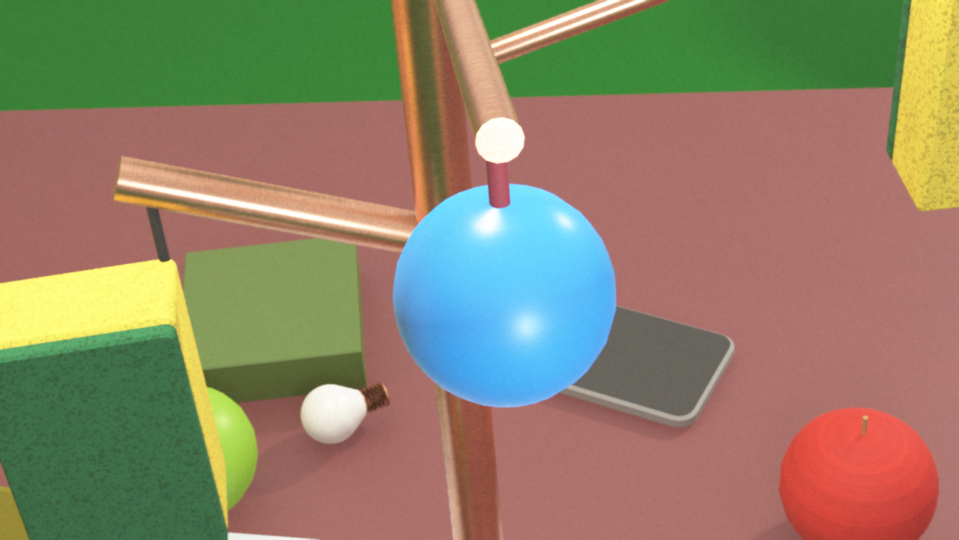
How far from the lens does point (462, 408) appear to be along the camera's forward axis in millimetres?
542

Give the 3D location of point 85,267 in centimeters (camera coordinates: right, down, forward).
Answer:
(-24.7, -0.2, 101.2)

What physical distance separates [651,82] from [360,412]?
206.8 cm

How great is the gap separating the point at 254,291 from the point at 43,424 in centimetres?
45.2

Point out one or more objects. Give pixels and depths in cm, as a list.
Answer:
- box [277,318]: 91.6 cm
- ball [504,296]: 26.9 cm

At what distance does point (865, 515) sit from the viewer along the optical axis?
0.743m

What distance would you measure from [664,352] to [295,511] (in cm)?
22.3

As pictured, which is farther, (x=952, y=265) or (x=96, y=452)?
(x=952, y=265)

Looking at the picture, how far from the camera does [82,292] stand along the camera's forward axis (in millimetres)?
489

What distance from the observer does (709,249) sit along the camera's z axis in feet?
3.227

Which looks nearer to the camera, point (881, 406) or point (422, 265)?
point (422, 265)

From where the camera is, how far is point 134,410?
487 millimetres

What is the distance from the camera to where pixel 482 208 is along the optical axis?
0.907ft

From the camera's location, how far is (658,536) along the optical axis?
80.8 cm

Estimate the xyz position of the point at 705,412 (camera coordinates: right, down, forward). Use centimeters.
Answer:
(12.2, 7.7, 87.4)

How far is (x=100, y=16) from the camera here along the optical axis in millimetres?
3180

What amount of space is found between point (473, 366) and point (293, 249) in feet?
2.297

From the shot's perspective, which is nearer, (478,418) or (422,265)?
(422,265)
